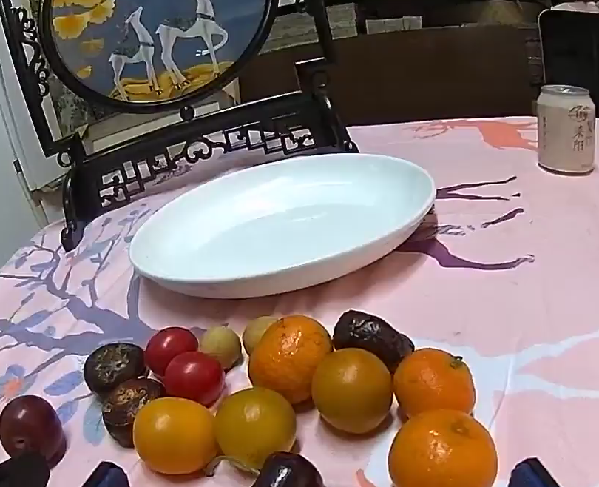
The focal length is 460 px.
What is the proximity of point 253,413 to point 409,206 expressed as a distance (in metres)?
0.237

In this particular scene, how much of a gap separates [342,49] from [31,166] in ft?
3.527

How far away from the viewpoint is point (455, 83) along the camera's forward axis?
1.135 meters

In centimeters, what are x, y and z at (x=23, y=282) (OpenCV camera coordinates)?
(-34.0, 3.2, 48.6)

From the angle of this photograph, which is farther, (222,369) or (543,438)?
(222,369)

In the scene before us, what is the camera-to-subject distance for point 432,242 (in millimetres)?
335

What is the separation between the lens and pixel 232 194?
1.558 feet

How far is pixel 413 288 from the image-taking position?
0.287 m

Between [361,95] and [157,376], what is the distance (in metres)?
1.137

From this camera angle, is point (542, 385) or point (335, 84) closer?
point (542, 385)

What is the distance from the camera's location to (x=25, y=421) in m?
0.201

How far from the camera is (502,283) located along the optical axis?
0.269 m

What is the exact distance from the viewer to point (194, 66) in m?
0.552

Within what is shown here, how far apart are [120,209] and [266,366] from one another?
1.536ft

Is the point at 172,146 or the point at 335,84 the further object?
the point at 335,84

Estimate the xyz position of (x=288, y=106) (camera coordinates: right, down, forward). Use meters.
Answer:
(-0.015, -0.183, 0.590)

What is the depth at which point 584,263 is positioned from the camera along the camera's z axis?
0.876 feet
